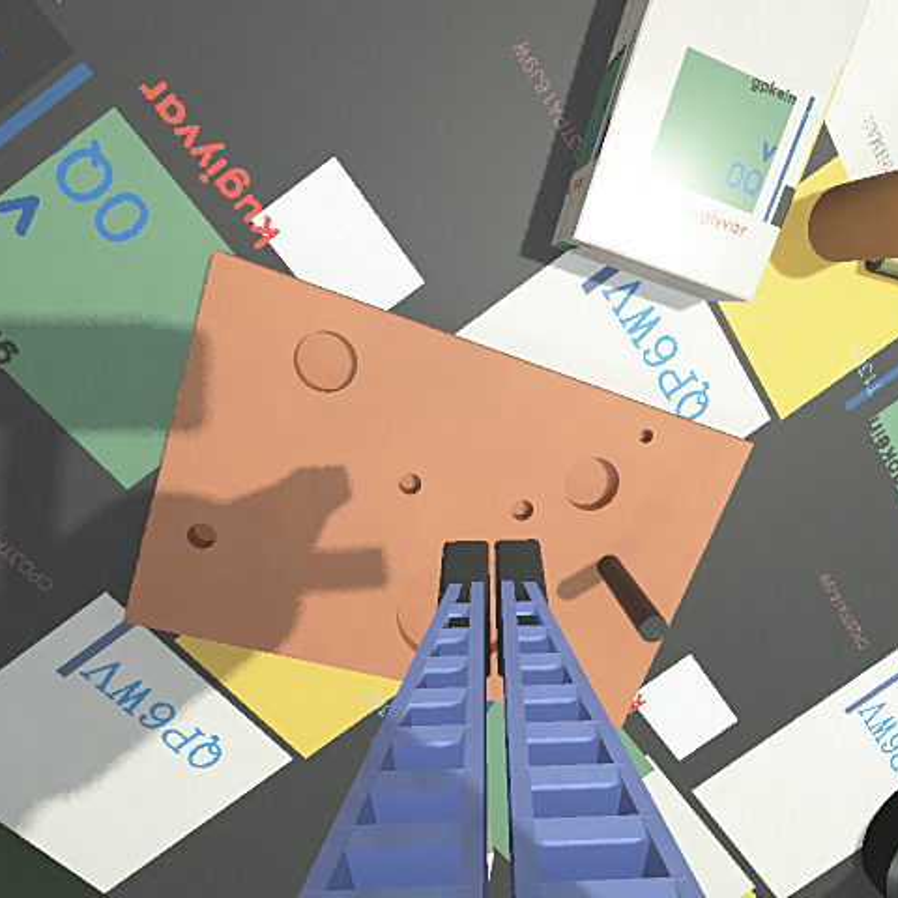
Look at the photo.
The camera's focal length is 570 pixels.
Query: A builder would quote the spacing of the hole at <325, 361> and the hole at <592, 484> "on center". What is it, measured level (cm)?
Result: 10.4
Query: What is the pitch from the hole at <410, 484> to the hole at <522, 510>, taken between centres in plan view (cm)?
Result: 4.3
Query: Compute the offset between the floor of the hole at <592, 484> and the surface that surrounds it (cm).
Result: 0.7
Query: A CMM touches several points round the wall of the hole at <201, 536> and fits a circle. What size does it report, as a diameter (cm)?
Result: 0.9
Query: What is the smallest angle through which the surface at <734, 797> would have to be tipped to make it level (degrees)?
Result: 0
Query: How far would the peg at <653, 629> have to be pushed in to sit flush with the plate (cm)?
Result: 4.4
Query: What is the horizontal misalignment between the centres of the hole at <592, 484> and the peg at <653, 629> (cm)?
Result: 3.5
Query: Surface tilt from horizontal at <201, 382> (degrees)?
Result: 0
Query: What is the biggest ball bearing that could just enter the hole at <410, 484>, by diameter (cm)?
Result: 0.8
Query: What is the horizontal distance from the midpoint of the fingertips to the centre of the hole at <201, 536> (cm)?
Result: 9.4
